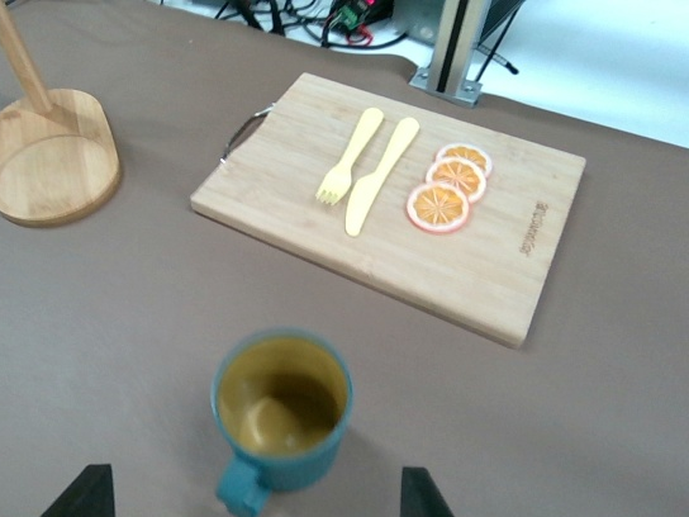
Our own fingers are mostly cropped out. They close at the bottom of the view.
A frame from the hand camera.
lateral move to align with the cup located at column 281, row 392: Right by 0.5 cm
approach-axis distance from fingertips to the cup located at column 281, row 392: 20.6 cm
